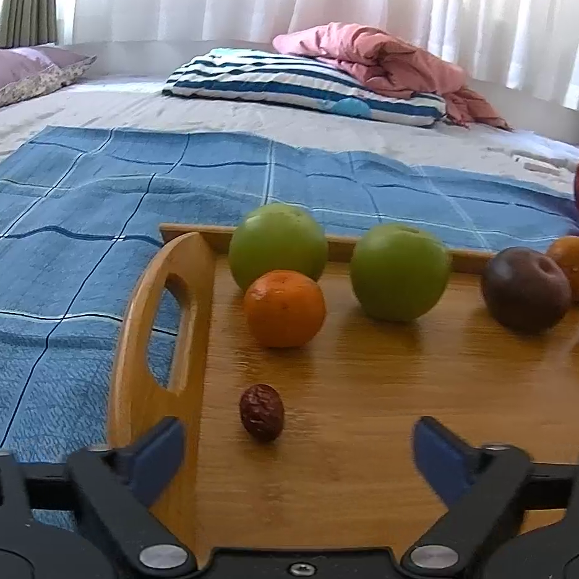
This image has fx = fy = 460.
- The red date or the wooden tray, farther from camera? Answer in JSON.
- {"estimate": "wooden tray"}
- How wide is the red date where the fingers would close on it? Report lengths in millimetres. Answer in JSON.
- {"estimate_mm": 18}
